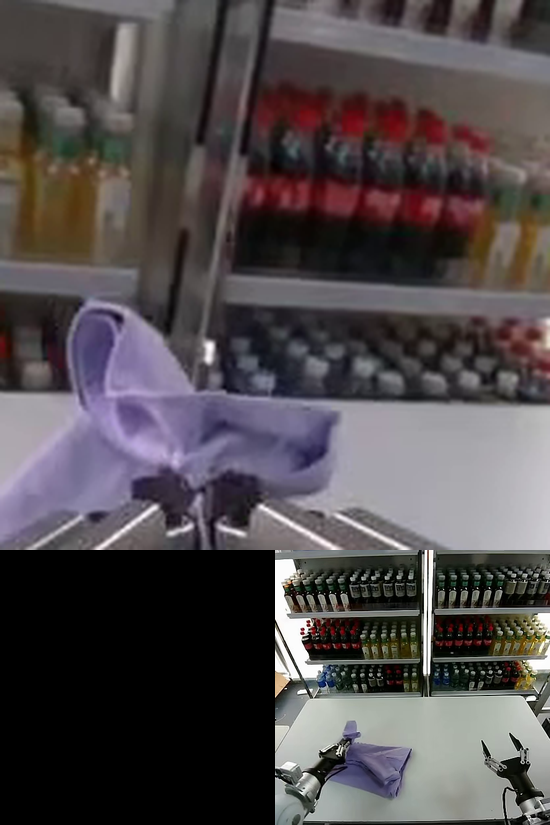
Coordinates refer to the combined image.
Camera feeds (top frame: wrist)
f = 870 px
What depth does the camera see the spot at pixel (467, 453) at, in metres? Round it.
approx. 0.66 m

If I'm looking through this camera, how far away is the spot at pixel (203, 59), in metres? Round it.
approx. 1.01 m

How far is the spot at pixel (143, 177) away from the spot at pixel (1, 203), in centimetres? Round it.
approx. 20 cm

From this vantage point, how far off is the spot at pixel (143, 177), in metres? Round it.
approx. 1.15 m

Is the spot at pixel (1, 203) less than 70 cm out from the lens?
no

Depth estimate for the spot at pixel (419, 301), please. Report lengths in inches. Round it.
approx. 52 in

